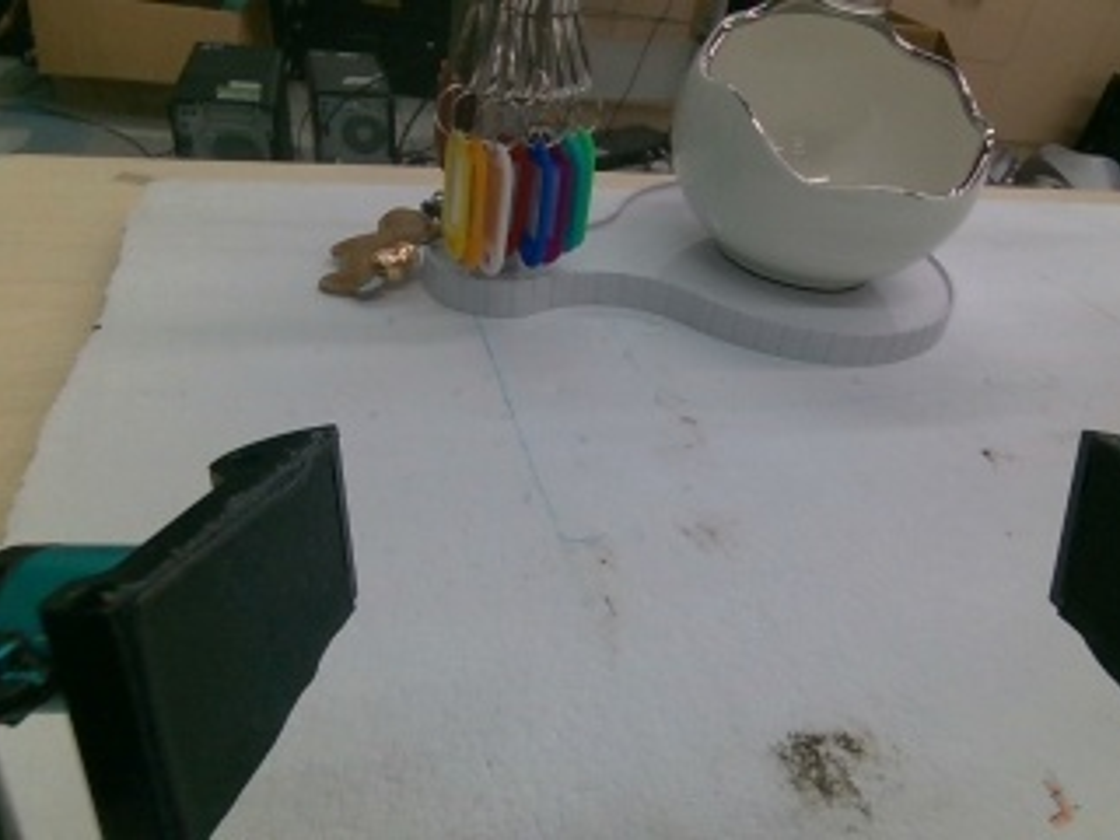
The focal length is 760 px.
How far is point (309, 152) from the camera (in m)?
1.58
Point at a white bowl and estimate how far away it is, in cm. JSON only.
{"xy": [831, 127], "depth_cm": 37.3}
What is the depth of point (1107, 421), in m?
0.31
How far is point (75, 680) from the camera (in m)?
0.05
